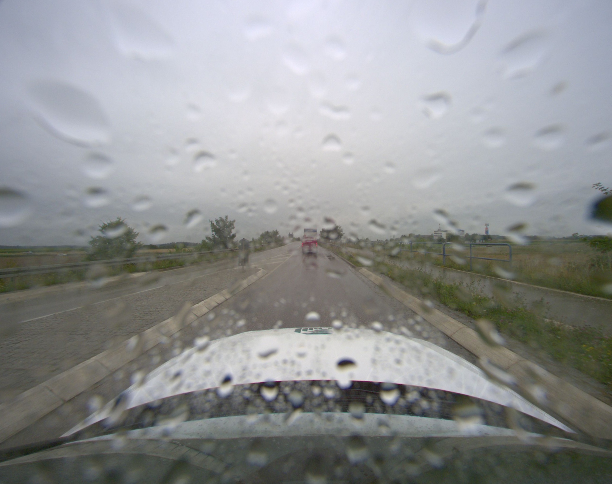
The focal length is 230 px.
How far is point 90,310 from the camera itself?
15.6 ft

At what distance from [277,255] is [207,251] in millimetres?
7342

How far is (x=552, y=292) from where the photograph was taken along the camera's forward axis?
590 centimetres

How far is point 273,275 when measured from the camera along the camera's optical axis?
10577 mm

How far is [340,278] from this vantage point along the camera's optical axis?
934cm

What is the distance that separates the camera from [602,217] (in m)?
6.94

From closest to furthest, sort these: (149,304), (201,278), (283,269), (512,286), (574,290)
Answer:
(149,304)
(574,290)
(512,286)
(201,278)
(283,269)

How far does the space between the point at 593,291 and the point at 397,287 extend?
434 centimetres

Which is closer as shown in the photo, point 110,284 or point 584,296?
point 584,296

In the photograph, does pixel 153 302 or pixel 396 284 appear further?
pixel 396 284

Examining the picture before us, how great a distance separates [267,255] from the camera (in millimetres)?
26067

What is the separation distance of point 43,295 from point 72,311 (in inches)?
197

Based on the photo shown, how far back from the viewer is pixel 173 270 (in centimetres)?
1435

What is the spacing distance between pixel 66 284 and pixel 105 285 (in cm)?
138

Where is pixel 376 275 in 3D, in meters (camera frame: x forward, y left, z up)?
(9.26, -2.70, -1.38)

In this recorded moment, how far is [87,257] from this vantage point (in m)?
16.7

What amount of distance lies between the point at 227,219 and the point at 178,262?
16.9m

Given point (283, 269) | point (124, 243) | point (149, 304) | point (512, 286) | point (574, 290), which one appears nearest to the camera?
point (149, 304)

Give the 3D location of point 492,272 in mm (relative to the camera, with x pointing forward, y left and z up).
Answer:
(8564, -6807, -1178)

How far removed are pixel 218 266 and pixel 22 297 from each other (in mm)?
8816

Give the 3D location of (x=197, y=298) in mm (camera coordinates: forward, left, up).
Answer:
(5594, 2764, -1399)

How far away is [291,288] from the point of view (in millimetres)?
7561
